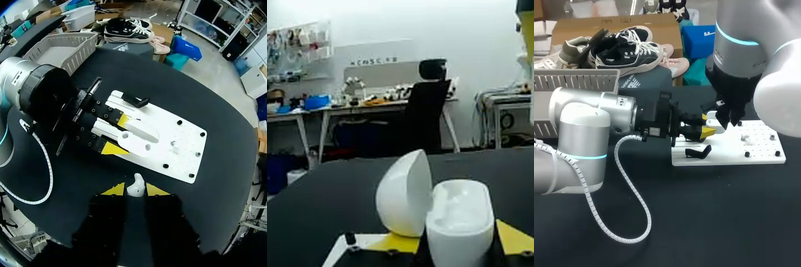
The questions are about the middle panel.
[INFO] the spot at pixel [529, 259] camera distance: 7.3 cm
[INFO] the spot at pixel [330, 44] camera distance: 314.6 cm
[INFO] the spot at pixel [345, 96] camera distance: 308.4 cm
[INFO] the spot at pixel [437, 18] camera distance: 291.2 cm
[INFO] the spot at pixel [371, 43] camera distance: 306.6 cm
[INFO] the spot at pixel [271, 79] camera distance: 330.1 cm
